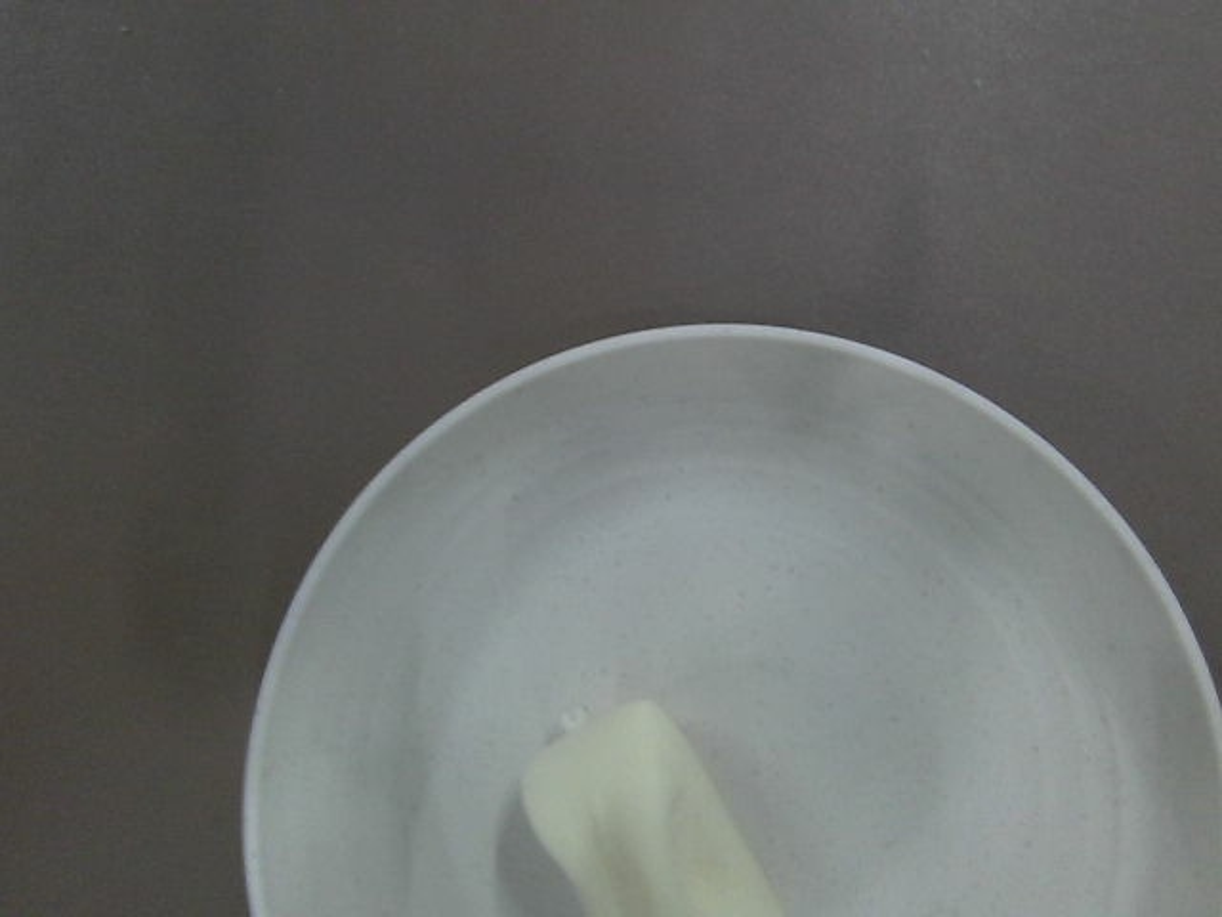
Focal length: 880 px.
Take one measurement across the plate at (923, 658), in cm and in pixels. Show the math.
Actual span ≈ 18.1 cm
Edge pixels: (285, 621), (1184, 621)
Apparent span = 1184 - 285 = 899 px
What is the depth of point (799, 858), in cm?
19.7
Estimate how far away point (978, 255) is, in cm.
21.1
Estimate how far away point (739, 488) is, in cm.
20.6
